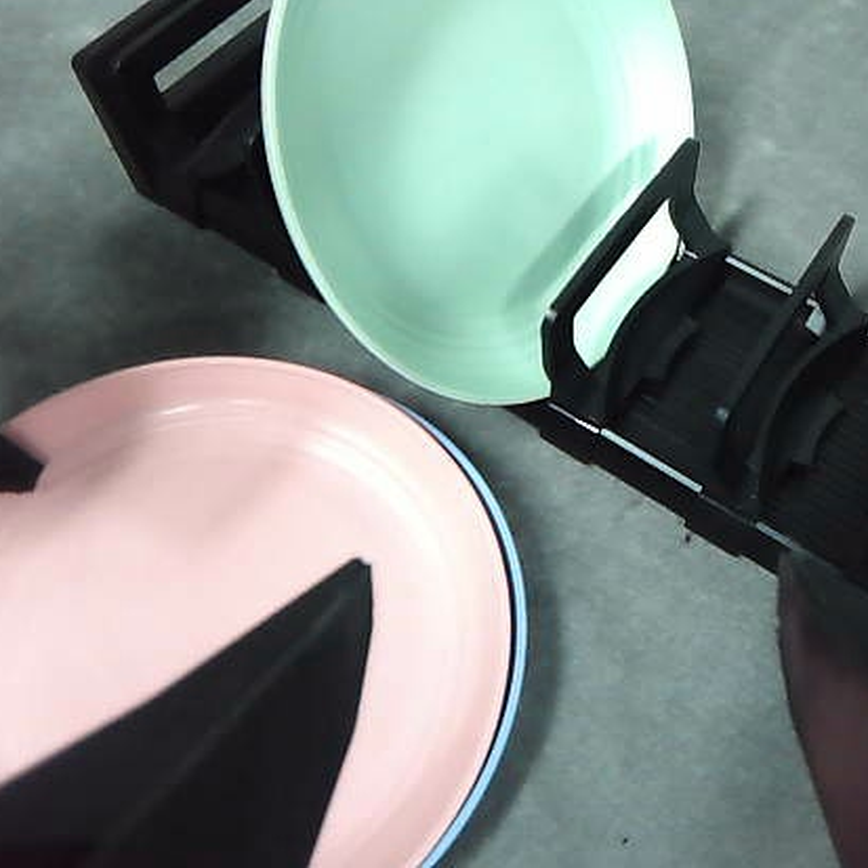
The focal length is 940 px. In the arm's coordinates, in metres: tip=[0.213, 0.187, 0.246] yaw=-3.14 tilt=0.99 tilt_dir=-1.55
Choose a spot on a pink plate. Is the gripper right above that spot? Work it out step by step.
Pink plate: pixel (209, 484)
Going straight down, the gripper lands at: (590, 855)
Offset right in the image ≈ -0.145 m
Offset up in the image ≈ 0.122 m
Image right, in the arm's axes = (cos(yaw), sin(yaw)) = (cos(-3.14), sin(-3.14)) = (-1.000, -0.002)
Image up, in the arm's axes = (-sin(yaw), cos(yaw)) = (0.002, -1.000)
Move = offset right * image right + offset up * image up = -0.145 * (-1.000, -0.002) + 0.122 * (0.002, -1.000) = (0.145, -0.122) m
Target = tip + move = (0.213, 0.187) + (0.145, -0.122) = (0.358, 0.065) m
Distance to move = sqrt(0.145^2 + (-0.122)^2) = 0.189 m
Lined up (within 0.02 m)? 0.189 >= 0.02, so no
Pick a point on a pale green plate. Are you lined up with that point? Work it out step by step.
Pale green plate: pixel (476, 64)
Going straight down, the gripper lands at: (590, 855)
Offset right in the image ≈ -0.042 m
Offset up in the image ≈ 0.253 m
Image right, in the arm's axes = (cos(yaw), sin(yaw)) = (cos(-3.14), sin(-3.14)) = (-1.000, -0.002)
Image up, in the arm's axes = (-sin(yaw), cos(yaw)) = (0.002, -1.000)
Move = offset right * image right + offset up * image up = -0.042 * (-1.000, -0.002) + 0.253 * (0.002, -1.000) = (0.043, -0.253) m
Target = tip + move = (0.213, 0.187) + (0.043, -0.253) = (0.256, -0.066) m
Distance to move = sqrt(0.043^2 + (-0.253)^2) = 0.257 m
Lined up (within 0.02 m)? 0.257 >= 0.02, so no
